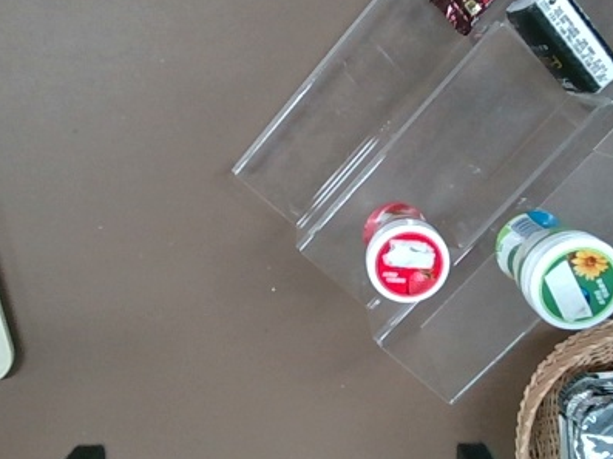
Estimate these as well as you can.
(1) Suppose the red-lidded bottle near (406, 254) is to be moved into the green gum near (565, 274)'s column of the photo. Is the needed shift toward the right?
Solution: yes
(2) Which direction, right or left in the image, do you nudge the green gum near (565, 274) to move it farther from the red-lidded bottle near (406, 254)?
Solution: right
